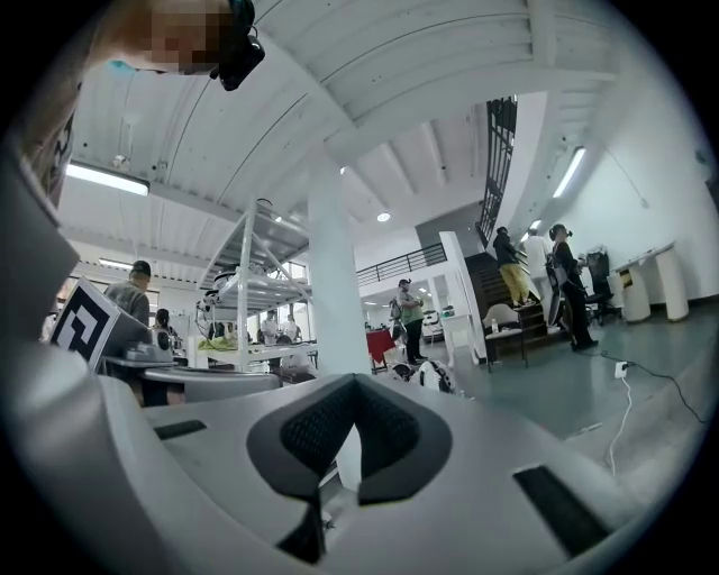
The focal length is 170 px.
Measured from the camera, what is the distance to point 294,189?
4.915 feet

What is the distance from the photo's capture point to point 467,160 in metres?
4.057

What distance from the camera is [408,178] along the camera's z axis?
15.946 feet

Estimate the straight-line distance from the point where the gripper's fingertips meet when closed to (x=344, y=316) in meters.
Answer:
0.829

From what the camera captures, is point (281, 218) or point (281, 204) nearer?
point (281, 218)

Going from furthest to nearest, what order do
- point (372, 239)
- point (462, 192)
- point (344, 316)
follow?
point (372, 239), point (462, 192), point (344, 316)

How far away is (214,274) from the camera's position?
4.443 feet

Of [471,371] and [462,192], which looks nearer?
[471,371]

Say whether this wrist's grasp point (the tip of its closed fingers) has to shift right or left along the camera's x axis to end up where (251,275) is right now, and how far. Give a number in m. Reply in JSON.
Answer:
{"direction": "left", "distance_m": 0.530}

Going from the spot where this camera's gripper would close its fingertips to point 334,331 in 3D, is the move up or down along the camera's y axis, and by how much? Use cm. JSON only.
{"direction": "down", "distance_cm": 19.3}

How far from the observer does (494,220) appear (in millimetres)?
3400

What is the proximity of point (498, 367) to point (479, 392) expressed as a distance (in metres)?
0.645

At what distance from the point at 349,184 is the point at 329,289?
4670 millimetres

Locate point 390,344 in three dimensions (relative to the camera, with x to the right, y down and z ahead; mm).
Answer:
(561, 999, 2777)

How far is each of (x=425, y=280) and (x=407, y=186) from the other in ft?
10.670

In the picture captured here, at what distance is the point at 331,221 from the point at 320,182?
395 mm

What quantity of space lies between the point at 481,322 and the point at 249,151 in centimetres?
319.9

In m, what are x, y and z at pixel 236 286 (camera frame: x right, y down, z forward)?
(-0.651, 0.005, 0.794)

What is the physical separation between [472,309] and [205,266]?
466.5cm

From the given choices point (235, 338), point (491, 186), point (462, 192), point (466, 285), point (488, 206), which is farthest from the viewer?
point (462, 192)

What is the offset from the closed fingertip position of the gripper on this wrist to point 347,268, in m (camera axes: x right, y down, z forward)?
(-0.057, -0.162, 0.956)

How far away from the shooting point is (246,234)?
0.747 meters

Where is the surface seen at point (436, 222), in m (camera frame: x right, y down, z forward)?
(2.887, -2.319, 5.647)

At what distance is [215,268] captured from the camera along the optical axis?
4.178 ft

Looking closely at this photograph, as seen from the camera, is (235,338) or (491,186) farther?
(491,186)

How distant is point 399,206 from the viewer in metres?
6.095

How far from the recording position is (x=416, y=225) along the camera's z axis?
593.0 centimetres
